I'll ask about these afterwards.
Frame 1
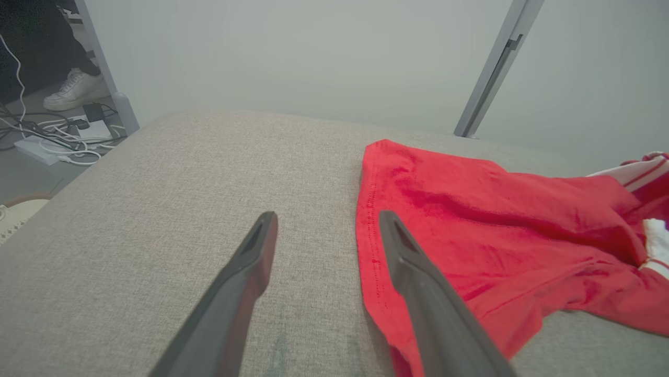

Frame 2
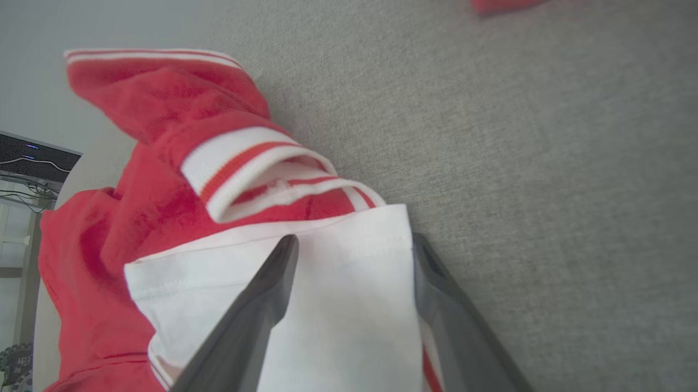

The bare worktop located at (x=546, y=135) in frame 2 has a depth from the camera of 7.8cm.
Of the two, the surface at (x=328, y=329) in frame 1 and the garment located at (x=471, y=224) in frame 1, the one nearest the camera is the surface at (x=328, y=329) in frame 1.
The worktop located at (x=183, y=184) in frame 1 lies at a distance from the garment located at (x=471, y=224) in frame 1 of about 28.8cm.
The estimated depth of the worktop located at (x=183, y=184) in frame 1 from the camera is 26.5cm.
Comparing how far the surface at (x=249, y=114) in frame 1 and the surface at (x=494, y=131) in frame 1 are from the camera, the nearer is the surface at (x=249, y=114) in frame 1.
